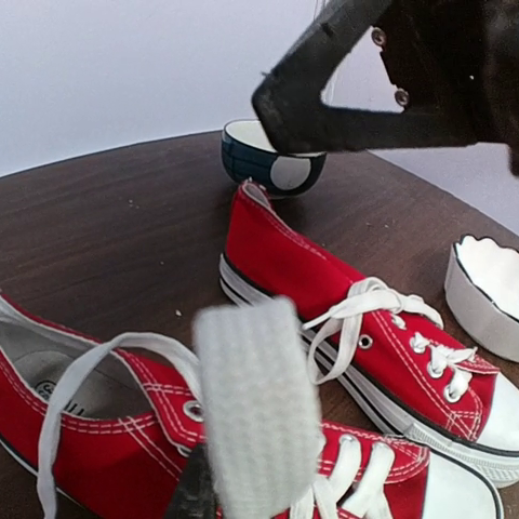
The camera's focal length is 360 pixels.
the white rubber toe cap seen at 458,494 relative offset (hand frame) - Right by 9.9 cm, then down by 4.1 cm, then back by 0.3 cm
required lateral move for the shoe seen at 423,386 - Right
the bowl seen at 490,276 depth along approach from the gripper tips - 20.2 cm
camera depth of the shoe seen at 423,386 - 15.3 cm
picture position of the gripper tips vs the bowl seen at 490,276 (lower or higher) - Lower
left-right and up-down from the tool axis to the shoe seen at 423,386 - Right by 10.1 cm, then down by 2.9 cm
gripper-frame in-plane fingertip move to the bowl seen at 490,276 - Right by 26.9 cm, then down by 3.8 cm
